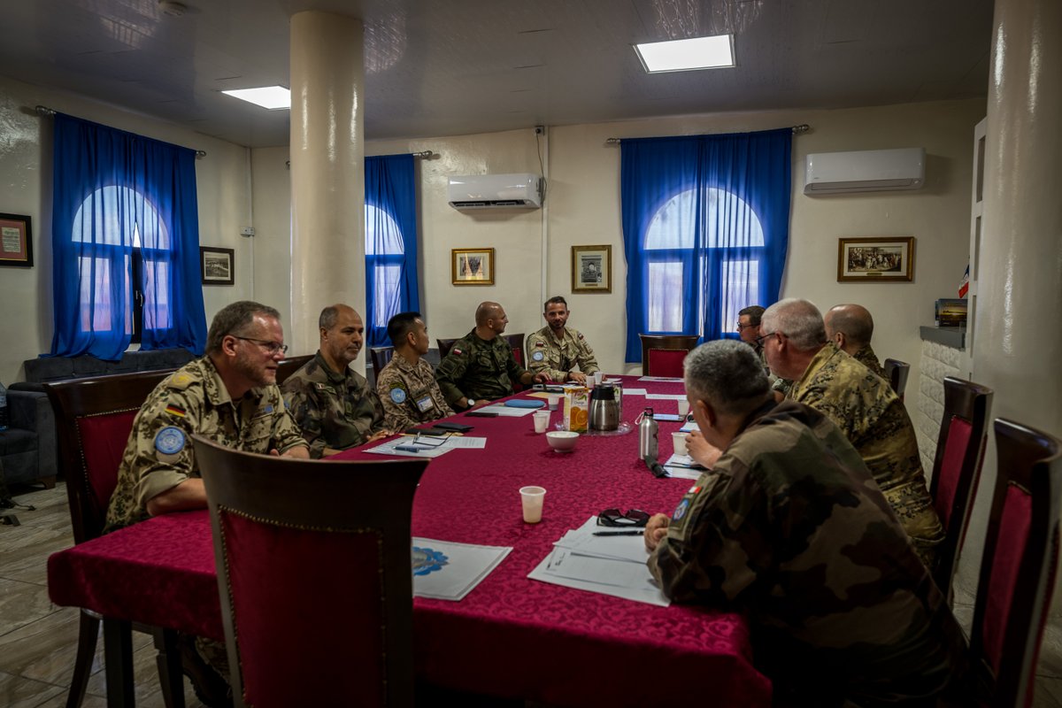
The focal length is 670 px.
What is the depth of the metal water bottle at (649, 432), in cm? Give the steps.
Edges: (648, 407), (648, 464)
Physical size ≈ 18.6 cm
Apparent size = 464 - 407 = 57 px
Distance = focal length · physical size / apparent size = 670 · 18.6 / 57 = 218.6 cm
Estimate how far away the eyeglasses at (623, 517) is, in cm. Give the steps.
Edges: (597, 516), (649, 518)
Physical size ≈ 12.2 cm
Apparent size = √((649 - 597)² + (518 - 516)²) = 52 px
Distance = focal length · physical size / apparent size = 670 · 12.2 / 52 = 157.2 cm
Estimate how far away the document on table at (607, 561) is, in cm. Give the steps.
Edges: (529, 573), (669, 604)
Physical size ≈ 27.7 cm
Apparent size = √((669 - 529)² + (604 - 573)²) = 143 px
Distance = focal length · physical size / apparent size = 670 · 27.7 / 143 = 129.8 cm
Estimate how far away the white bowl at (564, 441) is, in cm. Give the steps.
Edges: (545, 435), (579, 437)
Physical size ≈ 11.5 cm
Apparent size = √((579 - 545)² + (437 - 435)²) = 34 px
Distance = focal length · physical size / apparent size = 670 · 11.5 / 34 = 226.6 cm
